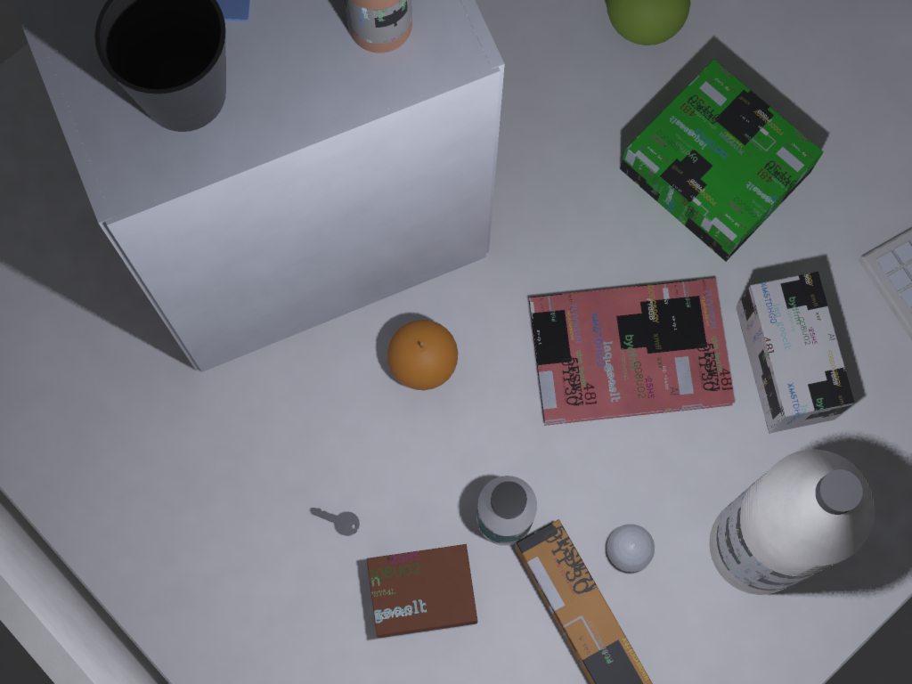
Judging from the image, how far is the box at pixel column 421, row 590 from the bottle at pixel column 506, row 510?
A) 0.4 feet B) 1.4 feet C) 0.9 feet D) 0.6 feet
A

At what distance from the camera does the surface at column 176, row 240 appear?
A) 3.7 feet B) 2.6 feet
A

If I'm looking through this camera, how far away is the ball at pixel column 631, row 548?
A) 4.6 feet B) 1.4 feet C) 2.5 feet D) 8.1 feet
A

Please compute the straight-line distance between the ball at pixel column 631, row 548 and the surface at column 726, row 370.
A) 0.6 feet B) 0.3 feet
A

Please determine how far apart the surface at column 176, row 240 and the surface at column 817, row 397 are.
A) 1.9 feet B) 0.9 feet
A

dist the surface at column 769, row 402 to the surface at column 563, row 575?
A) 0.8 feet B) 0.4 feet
A

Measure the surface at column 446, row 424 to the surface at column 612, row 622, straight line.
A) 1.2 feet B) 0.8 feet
B

